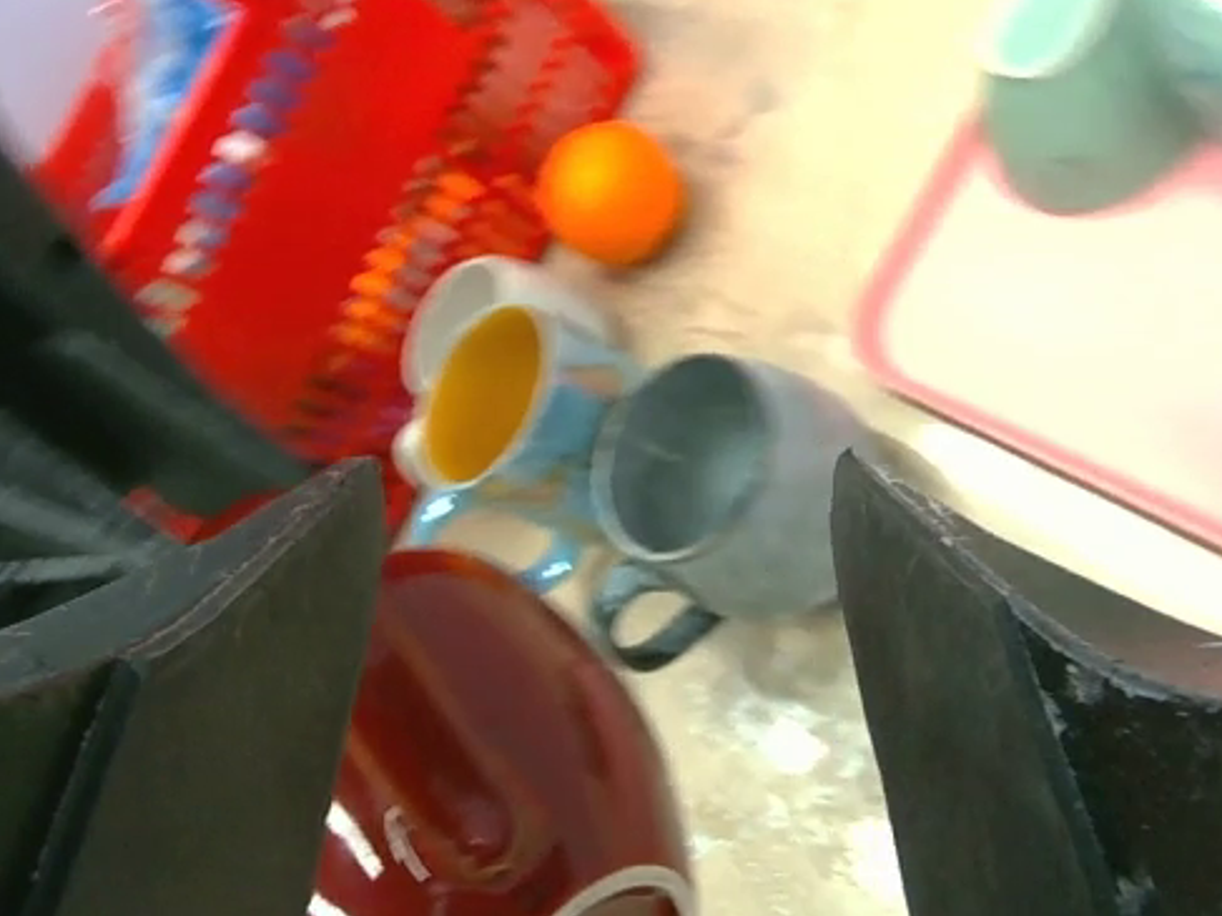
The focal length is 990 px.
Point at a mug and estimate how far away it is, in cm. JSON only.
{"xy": [718, 455], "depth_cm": 41.8}
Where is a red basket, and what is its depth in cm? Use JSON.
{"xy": [410, 48], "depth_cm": 52.1}
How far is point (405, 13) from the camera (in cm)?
51.4
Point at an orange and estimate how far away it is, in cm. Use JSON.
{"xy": [611, 194], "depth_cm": 50.7}
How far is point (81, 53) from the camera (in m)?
0.695
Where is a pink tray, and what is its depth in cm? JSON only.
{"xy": [1180, 350], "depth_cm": 33.2}
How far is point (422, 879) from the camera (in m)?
0.158
